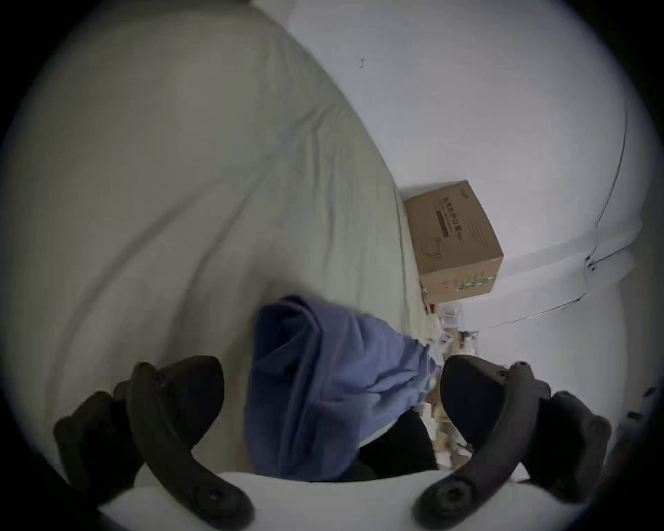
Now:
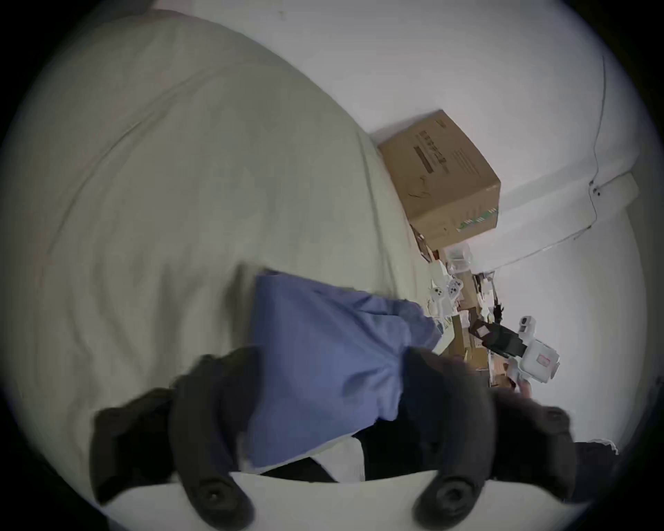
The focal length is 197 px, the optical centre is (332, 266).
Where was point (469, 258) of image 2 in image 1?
[460, 316]
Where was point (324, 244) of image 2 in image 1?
[382, 288]
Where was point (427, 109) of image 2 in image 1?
[454, 178]
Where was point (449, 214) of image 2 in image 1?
[454, 275]
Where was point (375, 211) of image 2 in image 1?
[402, 265]
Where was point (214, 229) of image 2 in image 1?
[341, 265]
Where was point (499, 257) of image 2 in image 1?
[487, 320]
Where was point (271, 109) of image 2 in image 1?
[354, 161]
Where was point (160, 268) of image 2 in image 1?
[318, 286]
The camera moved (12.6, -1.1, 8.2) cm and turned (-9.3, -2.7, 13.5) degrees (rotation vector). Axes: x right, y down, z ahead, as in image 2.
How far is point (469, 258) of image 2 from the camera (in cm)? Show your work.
Match in image 1: (460, 316)
Lens distortion: too large to triangulate
Estimated depth ~ 131.8 cm
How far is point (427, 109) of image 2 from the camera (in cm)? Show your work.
Match in image 1: (454, 178)
Lens distortion: too large to triangulate
Estimated depth ~ 82.6 cm
